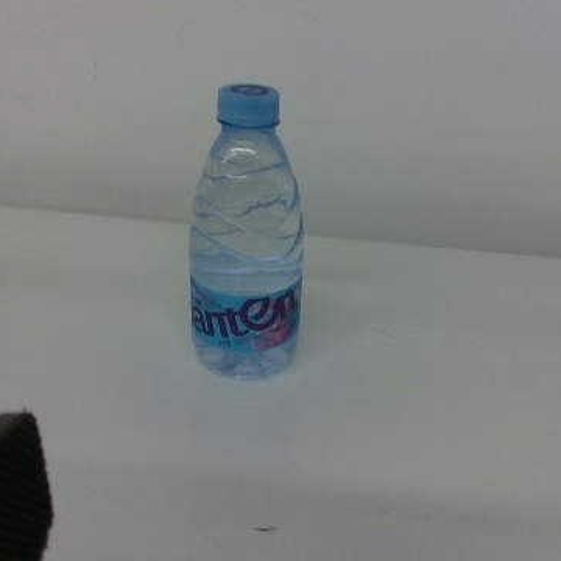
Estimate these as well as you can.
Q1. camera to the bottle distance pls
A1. 14.1 inches

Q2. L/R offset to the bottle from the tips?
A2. 1.2 inches to the left

